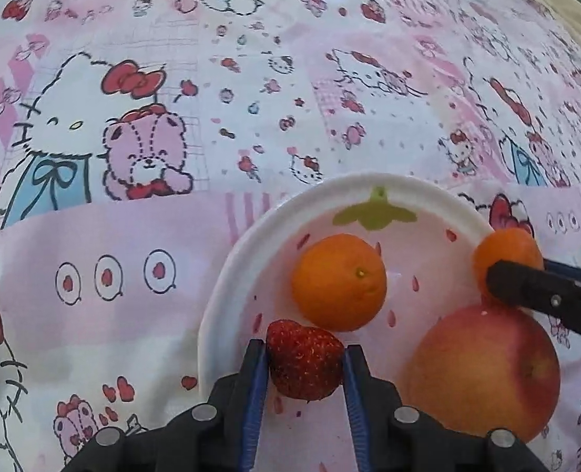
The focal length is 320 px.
The camera depth at the spot at pixel <501, 115> is 0.228 metres.
The camera depth at the spot at pixel <165, 386> is 0.122 metres.
The camera depth at the plate at <222, 297> is 0.127 metres.
The camera depth at the spot at pixel <422, 41> is 0.248 metres.
The camera depth at the strawberry at <305, 366> is 0.111 metres.
The camera depth at the spot at pixel <202, 367> is 0.113 metres.
